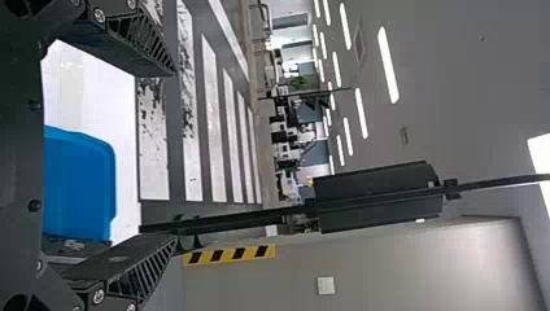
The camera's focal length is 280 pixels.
How far is pixel x=230, y=52 from where the picture was taken, in m? Number only.
Answer:
5.28
Estimate the camera's range to the blue bin at x=78, y=185. Use m. Number only.
Answer:
0.42
What's the camera depth reading for pixel x=269, y=130, in m? Number only.
Answer:
7.74
